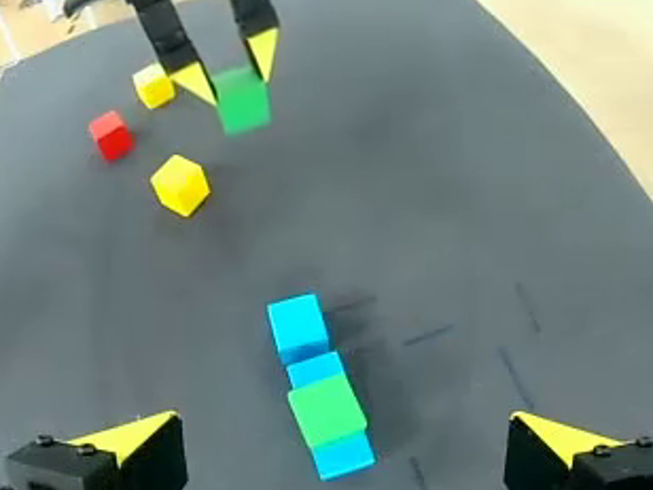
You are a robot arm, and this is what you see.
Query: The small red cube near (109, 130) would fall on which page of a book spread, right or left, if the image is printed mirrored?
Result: right
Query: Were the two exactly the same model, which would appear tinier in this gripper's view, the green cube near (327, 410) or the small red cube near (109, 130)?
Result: the small red cube
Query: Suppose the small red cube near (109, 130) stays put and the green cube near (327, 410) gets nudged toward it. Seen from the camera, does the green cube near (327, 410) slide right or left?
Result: left
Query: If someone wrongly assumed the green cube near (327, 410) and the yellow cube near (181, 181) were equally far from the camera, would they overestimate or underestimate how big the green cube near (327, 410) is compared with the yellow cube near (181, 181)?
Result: overestimate
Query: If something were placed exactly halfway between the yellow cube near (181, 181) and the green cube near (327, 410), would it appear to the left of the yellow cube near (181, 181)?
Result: no
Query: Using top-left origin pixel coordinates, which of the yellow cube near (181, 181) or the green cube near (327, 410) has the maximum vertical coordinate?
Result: the green cube
